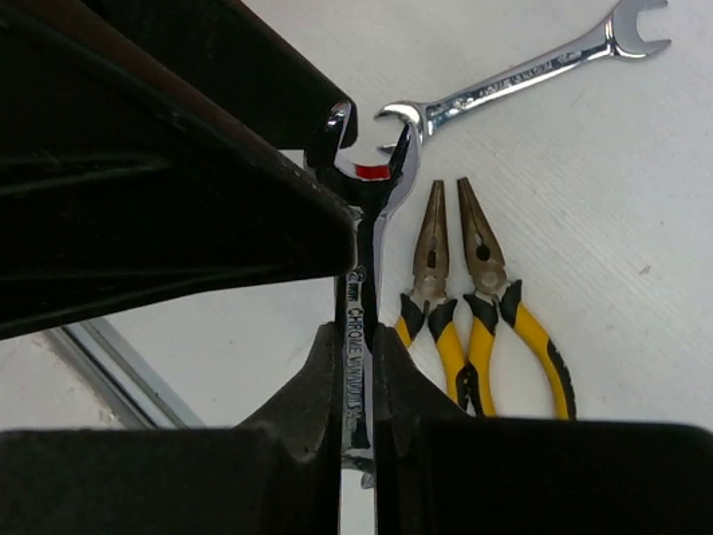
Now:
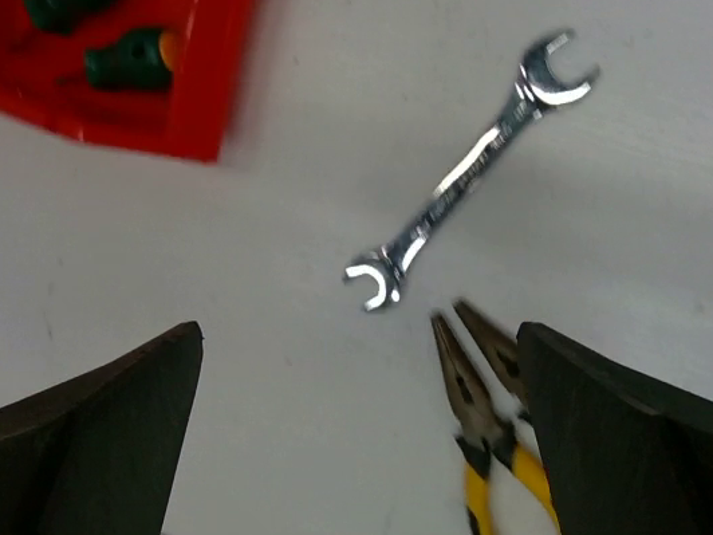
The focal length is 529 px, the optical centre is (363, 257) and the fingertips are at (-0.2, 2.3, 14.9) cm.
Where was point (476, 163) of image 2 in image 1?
[539, 67]
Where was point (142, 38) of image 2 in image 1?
out of view
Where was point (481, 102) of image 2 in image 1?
[569, 20]
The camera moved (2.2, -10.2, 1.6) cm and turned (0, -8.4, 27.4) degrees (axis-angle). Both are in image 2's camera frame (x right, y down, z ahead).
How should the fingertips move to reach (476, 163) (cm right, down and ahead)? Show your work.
In image 1: (539, 67)
Lens distortion: small
Without the rotation = (539, 67) rotated by (0, 8.4, -27.4) degrees = (511, -23)
Shift in y = -23 - 163 = -186 px
Pixels from centre = -23 - 257 = -280 px
Depth = (focal length * move down - pixels from centre * move ahead) / shift = (529 * (-10.2) - (-280) * 1.6) / (-186) = (-5395.8 - (-448)) / (-186) = -4947.8 / (-186) = 26.6 cm
Right of the camera = (x - centre x) * depth / focal length = (476 - 363) * 26.6 / 529 = 5.7 cm
Down from the camera = (y - centre y) * depth / focal length = (163 - 257) * 26.6 / 529 = -4.7 cm
Offset = (right, down, depth) - fingertips = (5.7, -4.7, 26.6) - (-0.2, 2.3, 14.9) = (5.9, -7.0, 11.7) cm
Would the fingertips close on that exact spot? no
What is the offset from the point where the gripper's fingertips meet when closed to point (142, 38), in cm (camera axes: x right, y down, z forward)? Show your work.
In image 1: out of view, so can't triangulate
Estimated depth ≈ 26.7 cm
Right of the camera ≈ -11.3 cm
Down from the camera ≈ -11.2 cm
Offset = (right, down, depth) - fingertips = (-11.3, -11.2, 26.7) - (-0.2, 2.3, 14.9) = (-11.1, -13.5, 11.8) cm
Would the fingertips close on that exact spot? no
